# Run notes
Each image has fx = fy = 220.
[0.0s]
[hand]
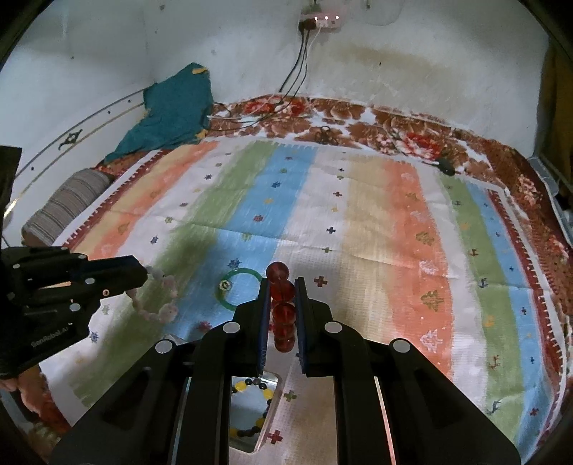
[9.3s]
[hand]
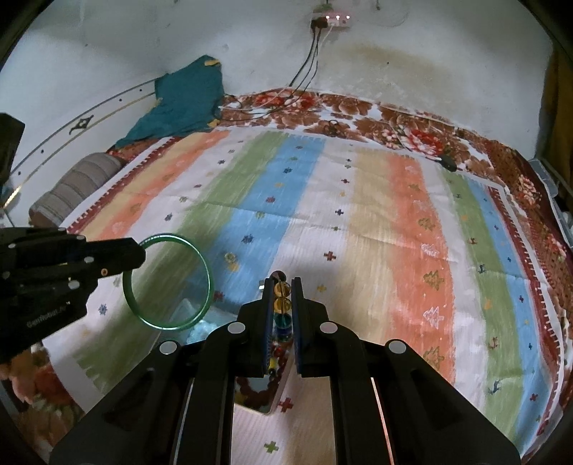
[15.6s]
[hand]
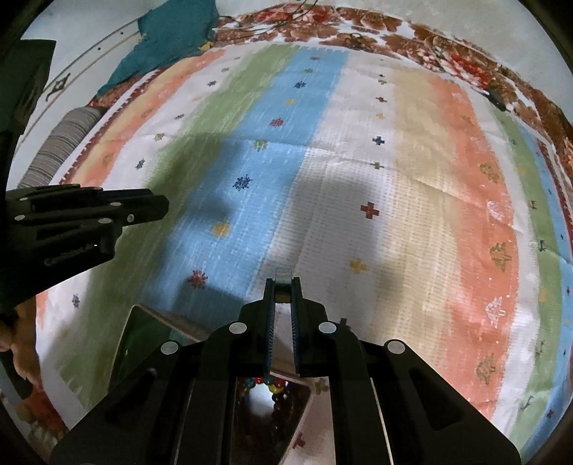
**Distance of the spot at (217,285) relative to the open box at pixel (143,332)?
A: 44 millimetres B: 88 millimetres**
B

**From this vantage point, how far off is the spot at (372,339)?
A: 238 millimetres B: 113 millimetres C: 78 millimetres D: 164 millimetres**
D

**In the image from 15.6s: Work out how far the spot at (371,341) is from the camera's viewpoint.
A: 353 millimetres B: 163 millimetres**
B

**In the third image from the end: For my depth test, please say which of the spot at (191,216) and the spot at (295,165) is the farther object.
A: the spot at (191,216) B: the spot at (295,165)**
B

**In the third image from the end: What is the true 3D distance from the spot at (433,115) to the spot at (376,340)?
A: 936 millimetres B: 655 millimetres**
A

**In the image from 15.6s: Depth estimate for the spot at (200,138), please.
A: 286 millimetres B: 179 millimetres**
A

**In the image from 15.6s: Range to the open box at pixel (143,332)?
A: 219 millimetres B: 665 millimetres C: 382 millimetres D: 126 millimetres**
D

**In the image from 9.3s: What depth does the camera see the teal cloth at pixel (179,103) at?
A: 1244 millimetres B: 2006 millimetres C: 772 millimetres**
C

